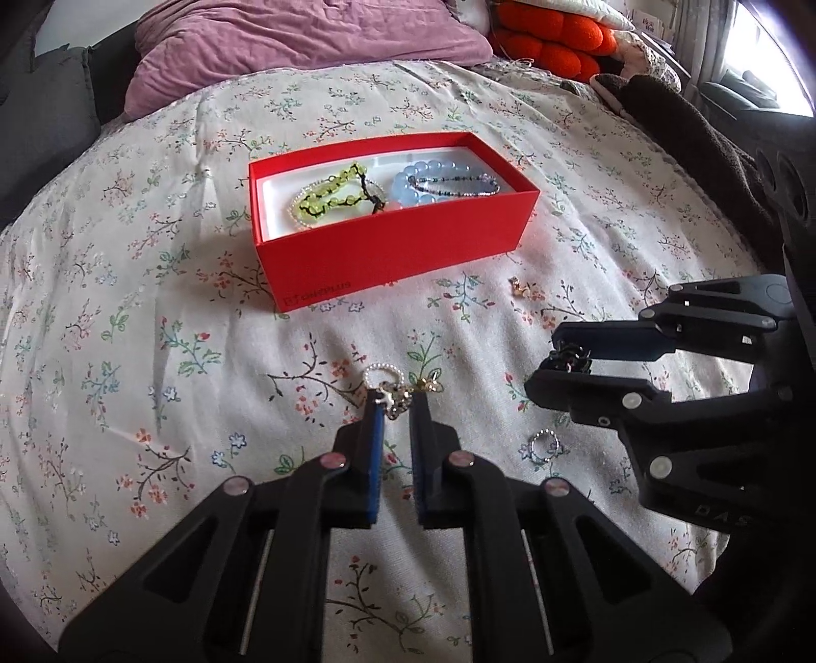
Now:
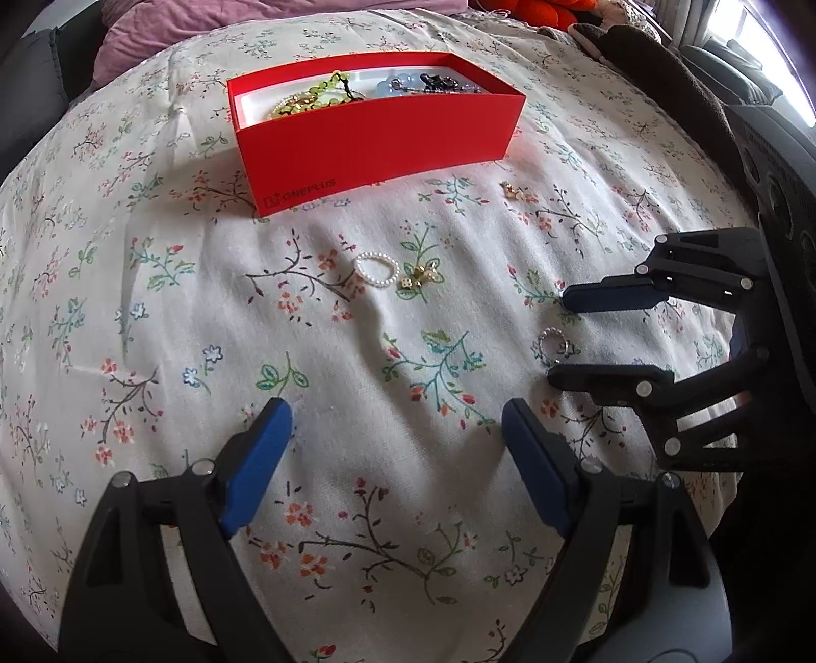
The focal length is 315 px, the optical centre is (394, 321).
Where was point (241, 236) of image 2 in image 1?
[263, 333]
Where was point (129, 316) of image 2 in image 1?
[162, 396]
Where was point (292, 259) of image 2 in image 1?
[309, 364]
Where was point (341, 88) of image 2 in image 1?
[359, 183]
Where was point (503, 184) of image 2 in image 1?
[511, 280]
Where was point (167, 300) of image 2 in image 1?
[196, 387]
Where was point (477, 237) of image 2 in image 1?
[478, 347]
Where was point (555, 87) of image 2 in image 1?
[575, 151]
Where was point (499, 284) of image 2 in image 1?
[494, 394]
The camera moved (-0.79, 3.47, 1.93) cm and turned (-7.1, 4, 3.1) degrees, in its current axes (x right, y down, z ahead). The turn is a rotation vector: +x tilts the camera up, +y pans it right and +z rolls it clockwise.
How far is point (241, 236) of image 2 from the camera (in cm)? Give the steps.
In image 1: (263, 333)
Lens distortion: too large to triangulate
Depth ≈ 14.6 cm
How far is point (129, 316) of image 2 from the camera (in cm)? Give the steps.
In image 1: (162, 396)
Lens distortion: too large to triangulate
Depth ≈ 11.5 cm
